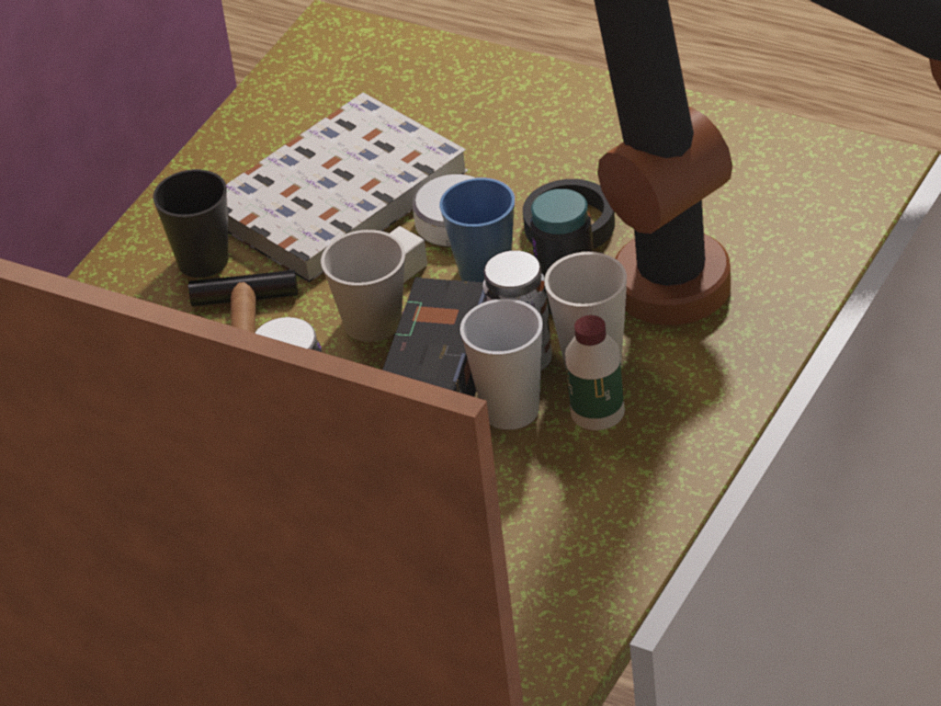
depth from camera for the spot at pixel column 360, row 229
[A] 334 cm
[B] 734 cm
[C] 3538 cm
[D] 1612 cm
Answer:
A
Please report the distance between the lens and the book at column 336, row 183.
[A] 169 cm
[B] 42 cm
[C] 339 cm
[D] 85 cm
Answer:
C
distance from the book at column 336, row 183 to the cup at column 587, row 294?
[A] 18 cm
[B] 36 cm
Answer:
B
